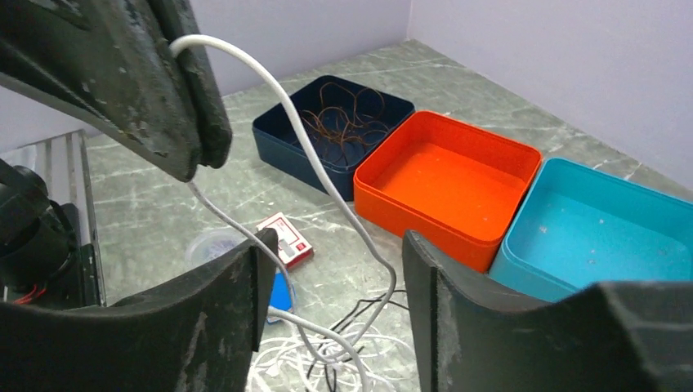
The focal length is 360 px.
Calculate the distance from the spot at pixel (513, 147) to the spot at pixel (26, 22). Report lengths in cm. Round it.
49cm

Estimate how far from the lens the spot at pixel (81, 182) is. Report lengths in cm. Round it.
52cm

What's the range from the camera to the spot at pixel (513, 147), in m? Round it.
0.47m

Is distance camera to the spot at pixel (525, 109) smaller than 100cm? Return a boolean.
true

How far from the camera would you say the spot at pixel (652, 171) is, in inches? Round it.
20in

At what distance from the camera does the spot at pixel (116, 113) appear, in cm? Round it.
8cm

